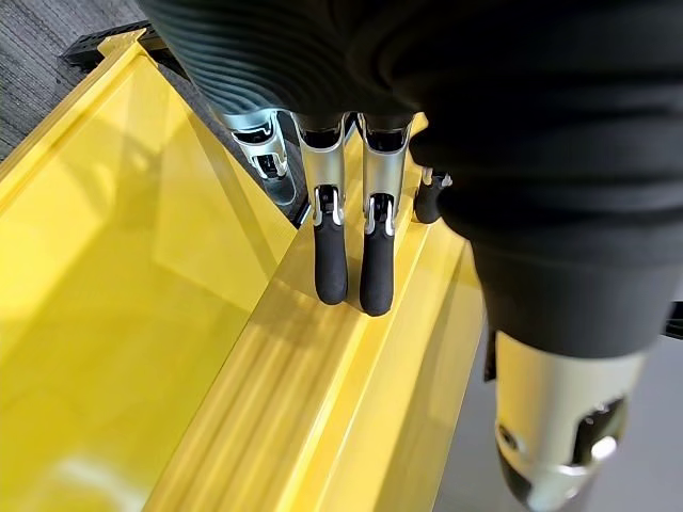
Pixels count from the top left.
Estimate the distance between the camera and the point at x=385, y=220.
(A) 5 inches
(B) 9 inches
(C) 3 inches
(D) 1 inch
(A) 5 inches
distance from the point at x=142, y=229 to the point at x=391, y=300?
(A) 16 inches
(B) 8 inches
(A) 16 inches
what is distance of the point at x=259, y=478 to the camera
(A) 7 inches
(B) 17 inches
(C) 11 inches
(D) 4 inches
(D) 4 inches
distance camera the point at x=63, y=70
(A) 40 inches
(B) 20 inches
(B) 20 inches
